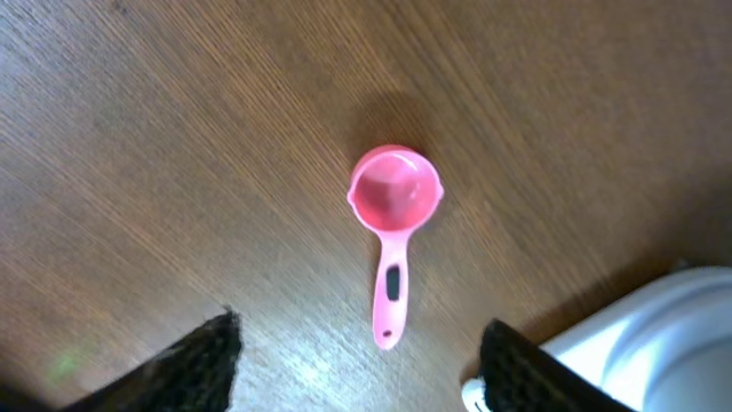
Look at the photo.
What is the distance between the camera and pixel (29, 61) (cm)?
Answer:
Depth: 17.0 cm.
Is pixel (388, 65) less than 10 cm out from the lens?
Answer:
No
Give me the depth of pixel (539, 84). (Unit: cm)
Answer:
Depth: 20.2 cm.
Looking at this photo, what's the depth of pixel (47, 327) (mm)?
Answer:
About 219 mm from the camera.
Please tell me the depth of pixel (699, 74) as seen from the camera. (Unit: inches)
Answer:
I'd say 8.3 in.
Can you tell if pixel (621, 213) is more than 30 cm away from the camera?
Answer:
No
